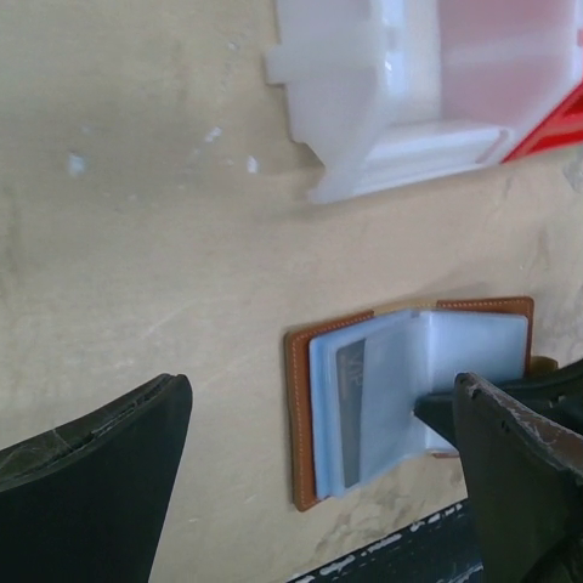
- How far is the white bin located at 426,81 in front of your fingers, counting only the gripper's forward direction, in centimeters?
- 19.3 centimeters
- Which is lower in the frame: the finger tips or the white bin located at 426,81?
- the finger tips
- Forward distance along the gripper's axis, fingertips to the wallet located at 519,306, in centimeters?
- 14.6 centimeters
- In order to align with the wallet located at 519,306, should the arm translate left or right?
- right
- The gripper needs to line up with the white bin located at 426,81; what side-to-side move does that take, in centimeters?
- right: 5.1 centimeters
